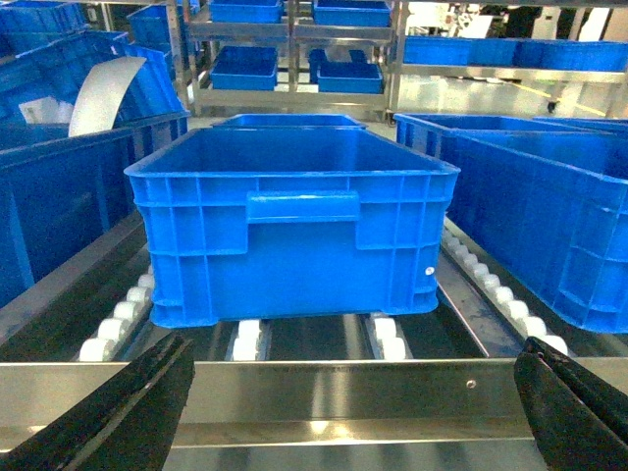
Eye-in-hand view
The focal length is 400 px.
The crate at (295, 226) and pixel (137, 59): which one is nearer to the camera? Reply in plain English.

It's the crate at (295, 226).

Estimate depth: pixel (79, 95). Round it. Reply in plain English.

About 0.70 meters from the camera.

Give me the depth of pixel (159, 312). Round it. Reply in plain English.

Looks like 0.40 meters.

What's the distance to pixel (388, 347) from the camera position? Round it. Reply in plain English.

It's about 0.40 meters away.

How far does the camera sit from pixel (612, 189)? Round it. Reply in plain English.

About 0.37 meters from the camera.

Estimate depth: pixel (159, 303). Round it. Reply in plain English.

I'd estimate 0.39 meters.

